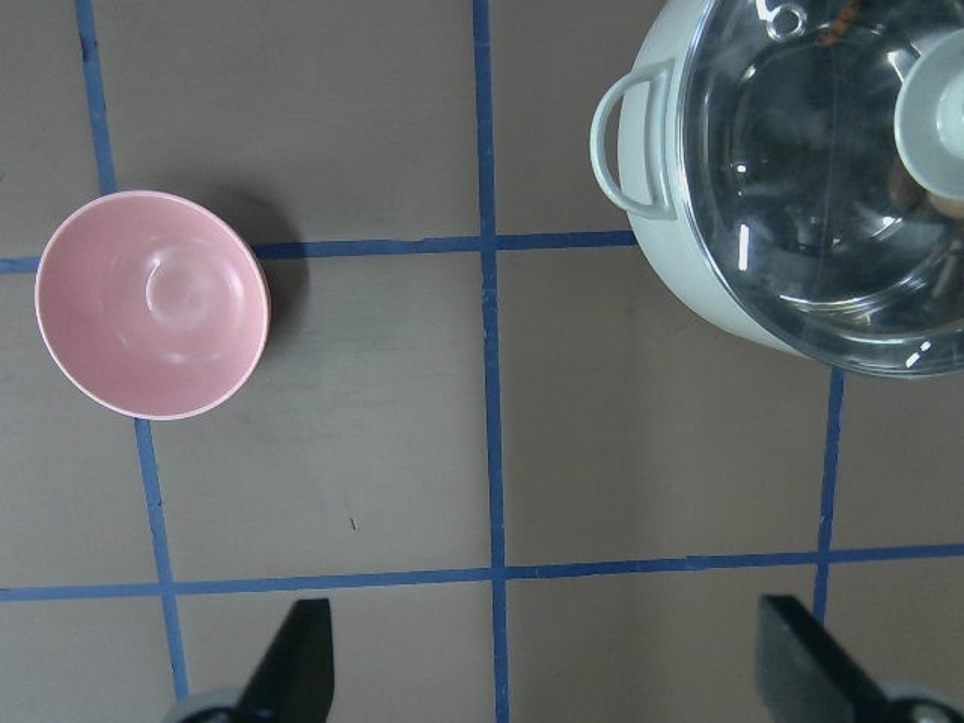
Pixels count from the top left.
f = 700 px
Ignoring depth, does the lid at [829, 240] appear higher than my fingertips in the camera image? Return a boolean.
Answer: True.
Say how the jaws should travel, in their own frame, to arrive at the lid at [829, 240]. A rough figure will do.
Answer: Right by 19 centimetres, then up by 10 centimetres, then forward by 27 centimetres.
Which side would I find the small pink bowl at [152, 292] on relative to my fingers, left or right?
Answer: Left.
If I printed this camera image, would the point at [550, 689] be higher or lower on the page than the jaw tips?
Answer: Lower.
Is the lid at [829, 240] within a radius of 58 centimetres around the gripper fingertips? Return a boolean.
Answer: True
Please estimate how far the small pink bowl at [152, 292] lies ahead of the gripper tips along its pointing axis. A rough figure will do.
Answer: 30 centimetres.
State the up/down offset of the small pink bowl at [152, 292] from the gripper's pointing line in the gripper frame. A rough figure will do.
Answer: Up by 7 centimetres.
